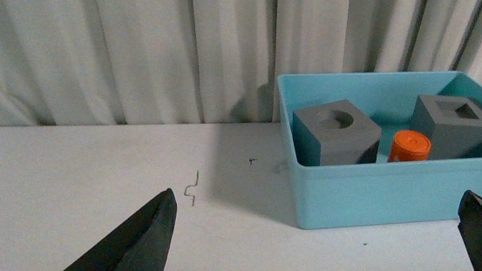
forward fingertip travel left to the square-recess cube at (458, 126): 12.7 in.
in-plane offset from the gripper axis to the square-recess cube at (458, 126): 9.2 in to the right / 6.7 in down.
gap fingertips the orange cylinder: 14.5 in.
